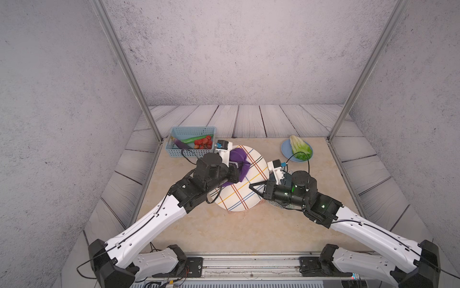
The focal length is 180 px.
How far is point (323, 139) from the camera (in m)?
1.245
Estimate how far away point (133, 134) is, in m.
0.966
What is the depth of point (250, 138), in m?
1.255
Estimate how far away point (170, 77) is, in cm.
95.4
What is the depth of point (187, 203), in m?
0.469
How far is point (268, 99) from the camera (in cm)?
104.9
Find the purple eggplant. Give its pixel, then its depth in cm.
(181, 145), 117.2 cm
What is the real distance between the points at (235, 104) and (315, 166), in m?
0.611
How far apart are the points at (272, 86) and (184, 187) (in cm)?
75.0
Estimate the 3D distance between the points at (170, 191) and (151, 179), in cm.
63.5
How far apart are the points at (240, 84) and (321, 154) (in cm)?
66.3
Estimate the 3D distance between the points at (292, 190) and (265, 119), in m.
0.681
